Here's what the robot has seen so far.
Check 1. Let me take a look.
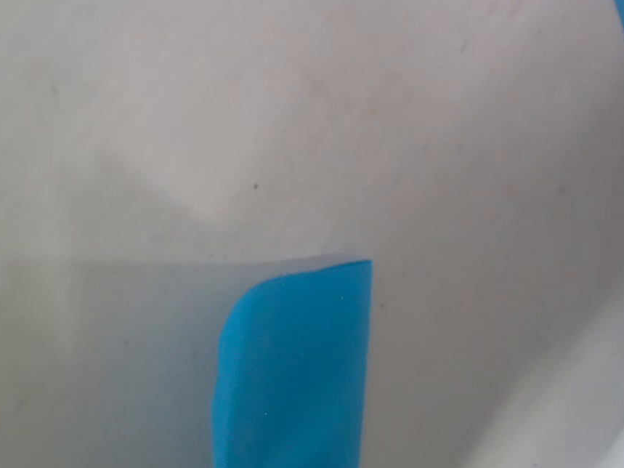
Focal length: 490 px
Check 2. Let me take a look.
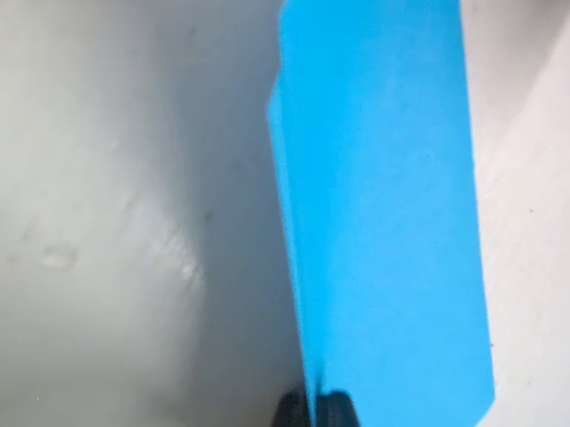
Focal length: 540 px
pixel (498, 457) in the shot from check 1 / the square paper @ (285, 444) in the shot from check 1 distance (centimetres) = 7.9
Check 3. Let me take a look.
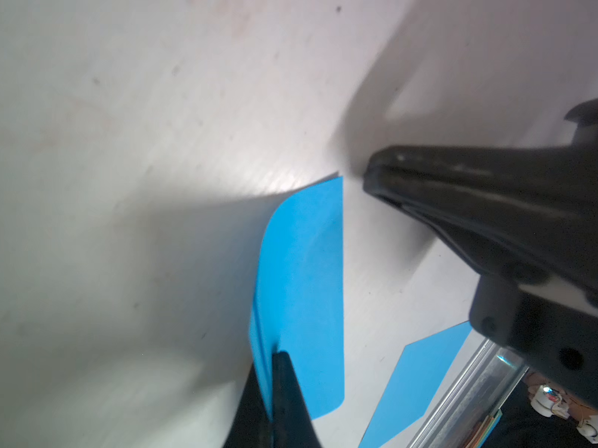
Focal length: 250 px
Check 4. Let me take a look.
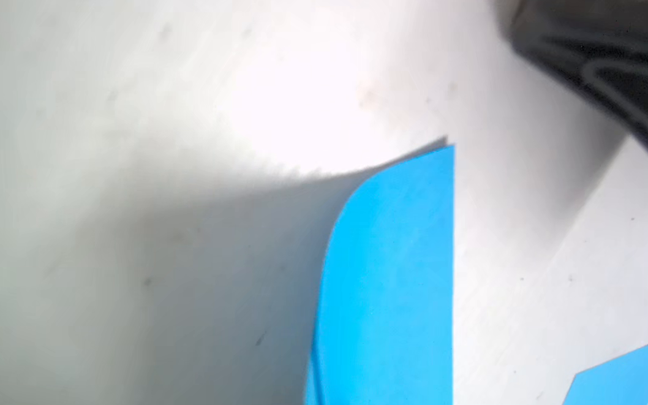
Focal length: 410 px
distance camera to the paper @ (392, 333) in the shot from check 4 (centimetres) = 9.1
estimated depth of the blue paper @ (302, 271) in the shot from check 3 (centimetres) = 8.8
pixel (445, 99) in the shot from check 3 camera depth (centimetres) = 9.0
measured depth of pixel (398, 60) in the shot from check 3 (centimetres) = 7.3
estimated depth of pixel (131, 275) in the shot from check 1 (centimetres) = 7.4
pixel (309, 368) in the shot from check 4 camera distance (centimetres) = 8.3
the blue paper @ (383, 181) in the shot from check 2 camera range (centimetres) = 9.3
